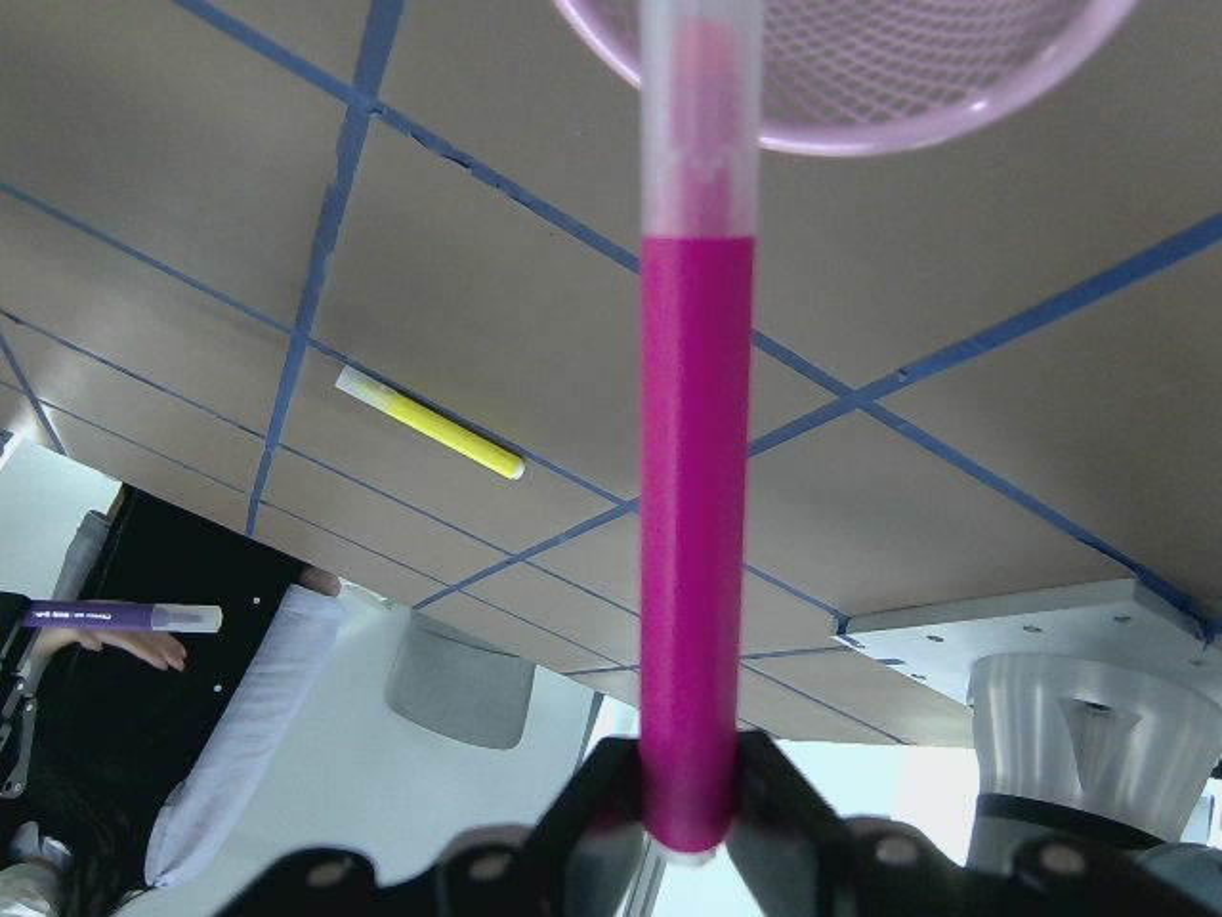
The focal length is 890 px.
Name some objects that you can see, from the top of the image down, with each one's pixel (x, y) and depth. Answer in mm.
pink mesh basket: [842, 77], 153 mm
yellow marker: [419, 417], 573 mm

